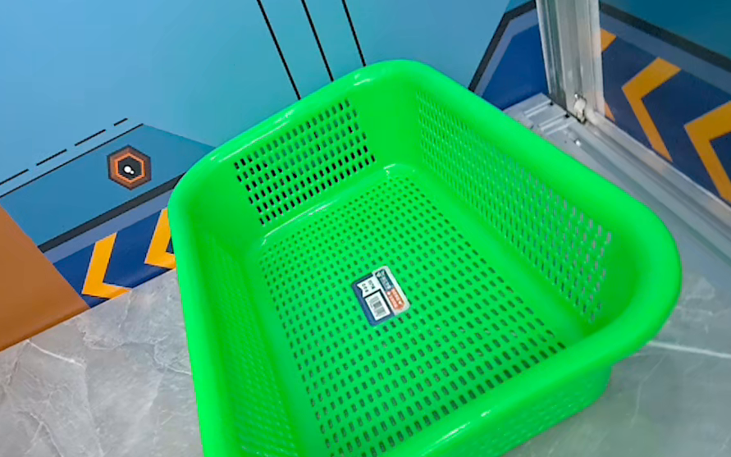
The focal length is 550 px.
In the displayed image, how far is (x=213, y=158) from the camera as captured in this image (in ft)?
1.745

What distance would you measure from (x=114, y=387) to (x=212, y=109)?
27.1 cm

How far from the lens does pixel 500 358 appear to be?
0.384 meters

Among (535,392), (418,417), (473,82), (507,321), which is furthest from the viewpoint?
(473,82)

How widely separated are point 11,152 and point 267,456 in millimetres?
403

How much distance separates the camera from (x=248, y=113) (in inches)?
22.18

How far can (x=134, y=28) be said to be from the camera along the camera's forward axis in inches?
19.30

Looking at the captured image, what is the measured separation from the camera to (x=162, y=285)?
582 mm

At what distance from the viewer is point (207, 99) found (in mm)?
545

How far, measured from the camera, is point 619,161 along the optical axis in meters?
0.512

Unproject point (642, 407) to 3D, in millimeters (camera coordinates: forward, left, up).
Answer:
(339, -158, -97)

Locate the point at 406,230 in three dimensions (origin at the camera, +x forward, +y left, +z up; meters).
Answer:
(0.508, -0.034, -0.002)

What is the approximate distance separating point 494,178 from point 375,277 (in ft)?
0.407

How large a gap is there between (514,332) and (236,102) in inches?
13.38

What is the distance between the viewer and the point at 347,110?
55.3 cm

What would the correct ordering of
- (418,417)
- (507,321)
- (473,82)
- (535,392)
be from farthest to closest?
(473,82) → (507,321) → (418,417) → (535,392)

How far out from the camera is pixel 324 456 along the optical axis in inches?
14.64

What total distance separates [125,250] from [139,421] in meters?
0.218

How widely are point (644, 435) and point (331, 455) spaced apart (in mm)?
188

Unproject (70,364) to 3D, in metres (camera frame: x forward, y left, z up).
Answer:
(0.530, 0.303, -0.130)

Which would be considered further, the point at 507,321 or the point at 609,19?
the point at 609,19

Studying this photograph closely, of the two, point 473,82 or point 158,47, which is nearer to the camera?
point 158,47

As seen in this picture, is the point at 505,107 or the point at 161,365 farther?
the point at 505,107
